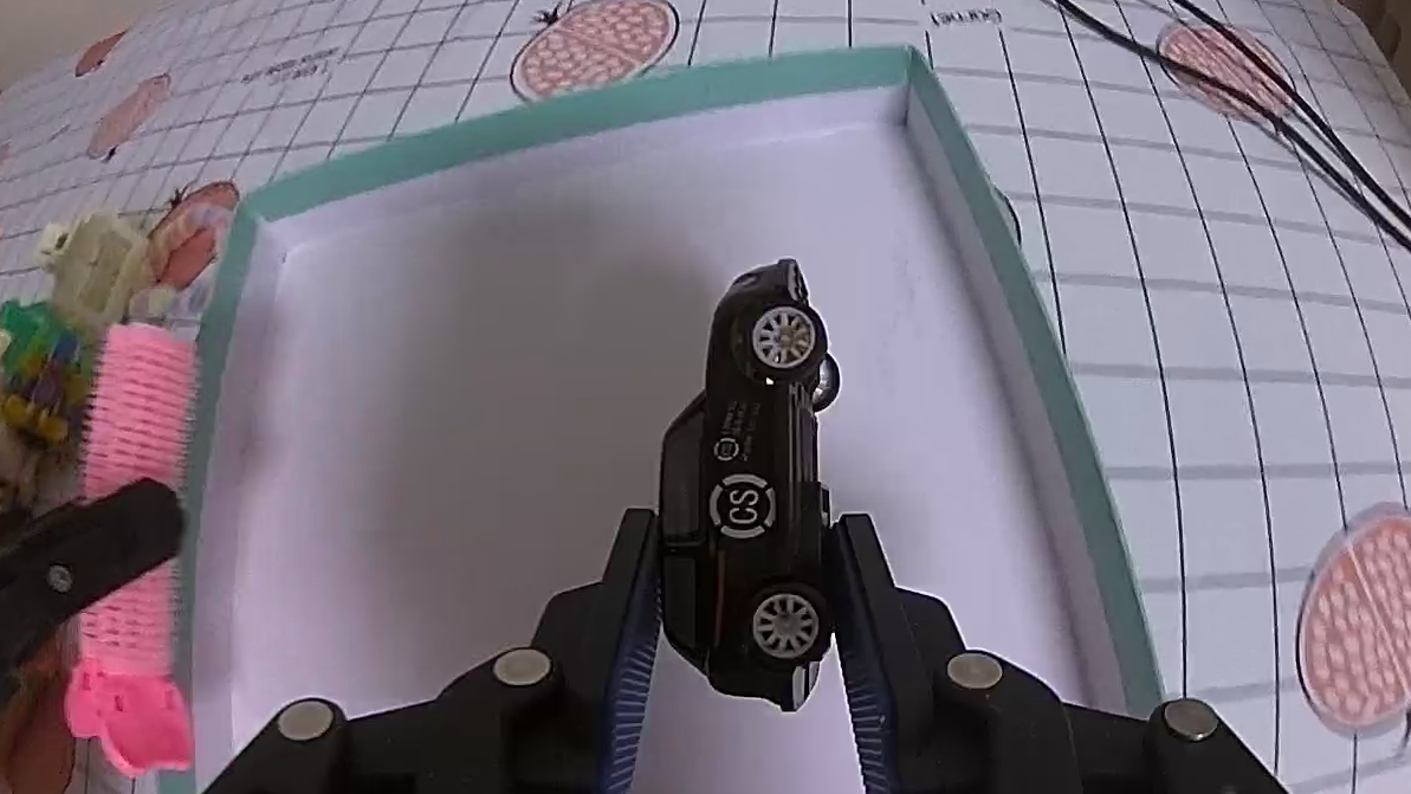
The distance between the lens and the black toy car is 4 inches.
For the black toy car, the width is 1 inch.
